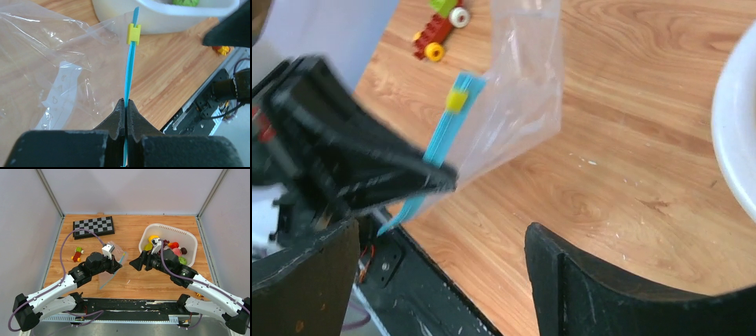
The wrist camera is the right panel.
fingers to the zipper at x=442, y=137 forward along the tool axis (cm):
7.5
